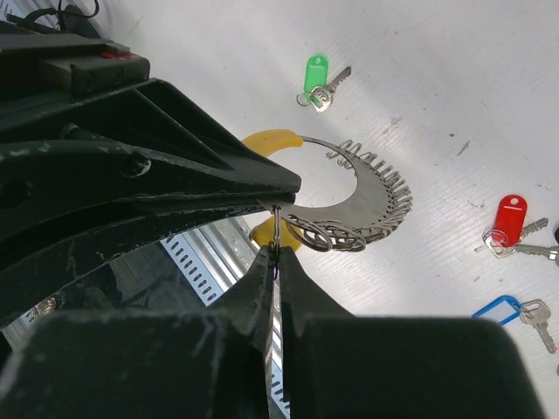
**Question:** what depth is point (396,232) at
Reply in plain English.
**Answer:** The camera sees point (396,232) at a depth of 0.351 m.

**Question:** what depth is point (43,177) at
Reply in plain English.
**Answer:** The camera sees point (43,177) at a depth of 0.079 m.

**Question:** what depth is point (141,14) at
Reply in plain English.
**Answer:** The camera sees point (141,14) at a depth of 0.419 m.

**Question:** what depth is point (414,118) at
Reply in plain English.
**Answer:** The camera sees point (414,118) at a depth of 0.327 m.

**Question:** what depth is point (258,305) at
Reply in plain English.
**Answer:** The camera sees point (258,305) at a depth of 0.082 m.

